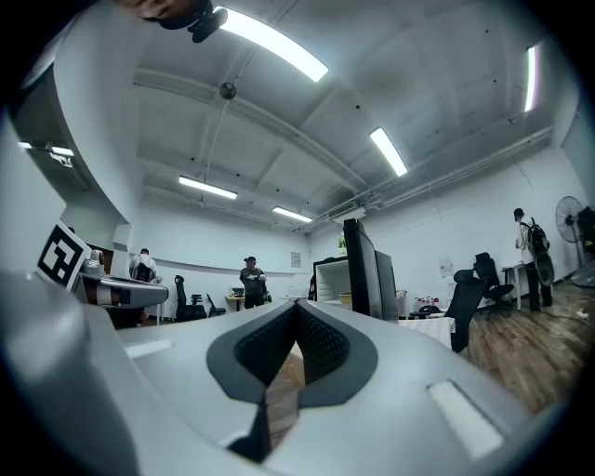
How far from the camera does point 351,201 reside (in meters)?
3.454

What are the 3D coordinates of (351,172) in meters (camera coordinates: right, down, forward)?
(1.227, -1.401, 2.919)

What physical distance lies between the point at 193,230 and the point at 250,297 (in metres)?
2.450

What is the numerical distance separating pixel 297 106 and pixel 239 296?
4.300 m

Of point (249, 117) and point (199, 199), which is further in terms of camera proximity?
point (199, 199)

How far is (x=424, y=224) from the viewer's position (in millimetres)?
2588

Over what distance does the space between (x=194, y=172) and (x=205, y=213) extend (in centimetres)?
132.7

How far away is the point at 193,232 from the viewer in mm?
3263

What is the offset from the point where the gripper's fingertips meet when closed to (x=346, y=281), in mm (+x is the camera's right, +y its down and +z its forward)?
(353, 283, 837)

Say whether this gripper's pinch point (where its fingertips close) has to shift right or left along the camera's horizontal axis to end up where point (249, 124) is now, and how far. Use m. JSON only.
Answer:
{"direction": "left", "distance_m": 0.746}

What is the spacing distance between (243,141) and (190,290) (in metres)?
3.647

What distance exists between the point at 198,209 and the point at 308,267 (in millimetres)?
4234

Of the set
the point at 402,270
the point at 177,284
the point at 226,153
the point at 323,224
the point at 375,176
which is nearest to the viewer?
the point at 177,284

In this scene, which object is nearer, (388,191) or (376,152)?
(376,152)

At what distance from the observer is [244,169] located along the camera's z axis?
2.930 meters

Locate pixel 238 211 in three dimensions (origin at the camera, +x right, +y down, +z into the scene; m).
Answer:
(-1.688, -0.648, 3.801)

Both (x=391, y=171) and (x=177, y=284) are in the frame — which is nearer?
(x=177, y=284)

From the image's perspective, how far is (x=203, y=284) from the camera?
312.9 cm

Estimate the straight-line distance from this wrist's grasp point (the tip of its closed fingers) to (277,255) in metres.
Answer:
4.694

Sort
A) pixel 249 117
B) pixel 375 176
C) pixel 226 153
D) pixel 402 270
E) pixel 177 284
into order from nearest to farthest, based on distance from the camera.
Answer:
pixel 249 117 < pixel 177 284 < pixel 226 153 < pixel 402 270 < pixel 375 176

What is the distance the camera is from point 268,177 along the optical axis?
323.2 cm

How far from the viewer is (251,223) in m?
4.380

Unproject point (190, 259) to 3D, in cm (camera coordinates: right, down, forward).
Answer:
(-277.2, 66.2, 307.6)

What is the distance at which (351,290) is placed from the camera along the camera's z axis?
0.286m

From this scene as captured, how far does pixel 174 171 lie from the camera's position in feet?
7.622

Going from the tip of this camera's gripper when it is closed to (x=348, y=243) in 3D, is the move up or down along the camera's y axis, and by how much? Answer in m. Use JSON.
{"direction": "up", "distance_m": 0.032}

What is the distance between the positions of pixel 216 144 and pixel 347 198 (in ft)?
12.004
